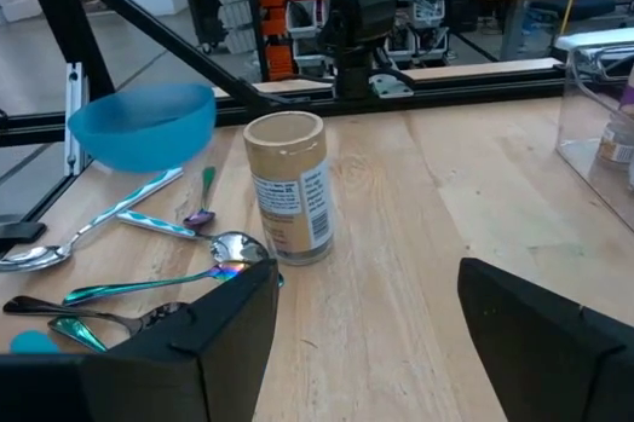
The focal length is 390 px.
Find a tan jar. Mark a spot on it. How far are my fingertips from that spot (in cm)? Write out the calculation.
Where the fingertips would meet: pixel (367, 272), depth ≈ 10.9 cm
Tan jar: pixel (289, 185), depth ≈ 27.2 cm
Forward = object depth - fingertip depth = 27.2 - 10.9 = 16.3 cm
Right of the fingertips ≈ -3.8 cm
Down from the fingertips ≈ -3.2 cm
Straight-line distance = √(forward² + right² + down²) = √(16.3² + (-3.8)² + (-3.2)²) = 17.0 cm
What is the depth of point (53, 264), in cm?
33.3
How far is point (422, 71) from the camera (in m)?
0.672
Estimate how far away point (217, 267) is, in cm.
31.9
